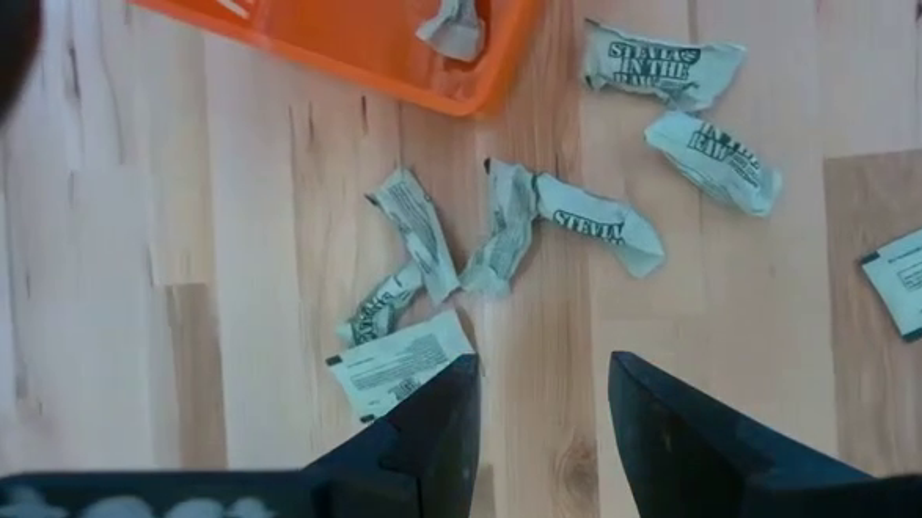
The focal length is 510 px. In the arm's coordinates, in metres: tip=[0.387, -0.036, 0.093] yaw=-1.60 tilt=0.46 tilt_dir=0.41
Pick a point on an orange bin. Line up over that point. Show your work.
Orange bin: at (351, 38)
Spot straight below the gripper: (580, 350)
Offset right in the image ≈ -0.098 m
Offset up in the image ≈ 0.137 m
Image right, in the arm's axes = (cos(yaw), sin(yaw)) = (cos(-1.60), sin(-1.60)) = (-0.029, -1.000)
Image up, in the arm's axes = (-sin(yaw), cos(yaw)) = (1.000, -0.029)
Move = offset right × image right + offset up × image up = -0.098 × (-0.029, -1.000) + 0.137 × (1.000, -0.029) = (0.140, 0.094) m
New position = tip + move = (0.387, -0.036) + (0.140, 0.094) = (0.527, 0.058) m
Length of the move = √(0.140² + 0.094²) = 0.169 m
Lined up already (within 0.02 m)? 0.169 ≥ 0.02, so no
